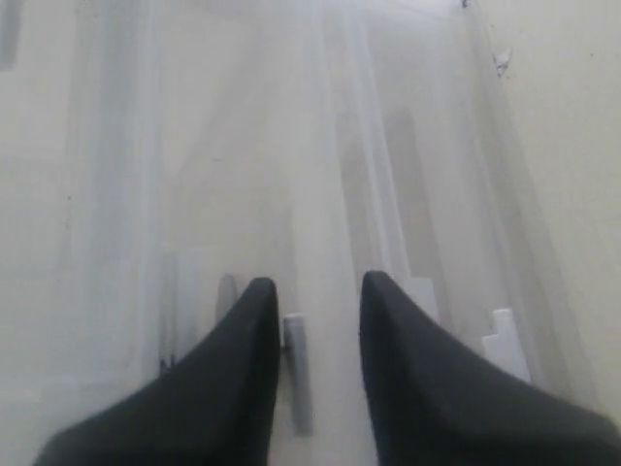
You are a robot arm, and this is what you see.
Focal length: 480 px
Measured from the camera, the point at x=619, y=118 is 6.4 inches away.
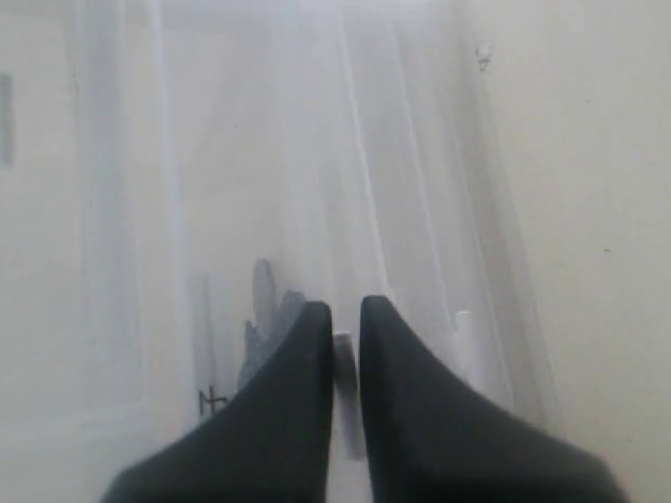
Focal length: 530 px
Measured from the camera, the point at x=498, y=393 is 8.8 inches away.
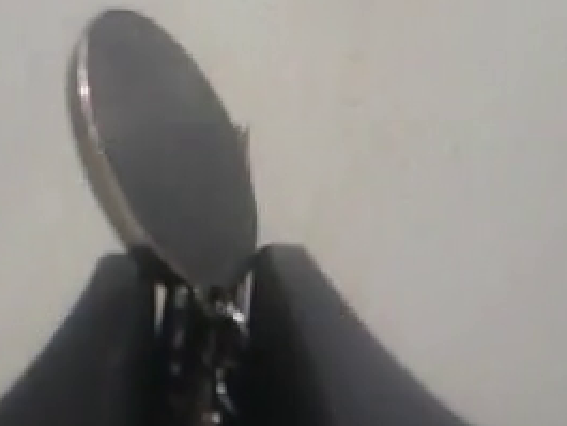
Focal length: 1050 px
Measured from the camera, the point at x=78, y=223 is 9.3 inches away.
